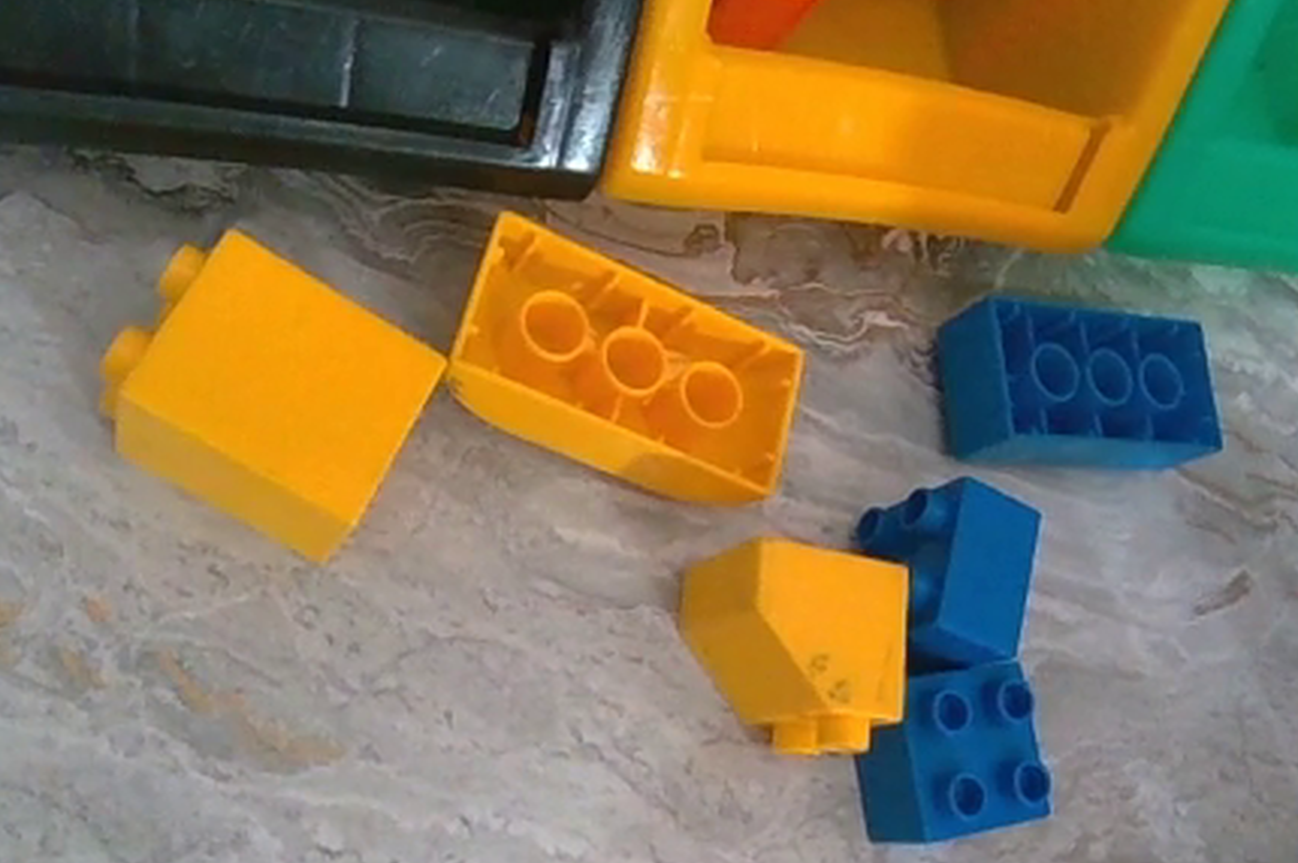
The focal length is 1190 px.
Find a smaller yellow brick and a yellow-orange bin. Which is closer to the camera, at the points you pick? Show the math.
Smaller yellow brick: pixel (270, 396), depth ≈ 17.6 cm
Yellow-orange bin: pixel (994, 110), depth ≈ 23.3 cm
Comparison: 17.6 < 23.3
Answer: smaller yellow brick
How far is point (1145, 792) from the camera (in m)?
0.272
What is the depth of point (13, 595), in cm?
18.4
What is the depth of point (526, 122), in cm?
19.9
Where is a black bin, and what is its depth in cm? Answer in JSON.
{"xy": [457, 28], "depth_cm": 18.8}
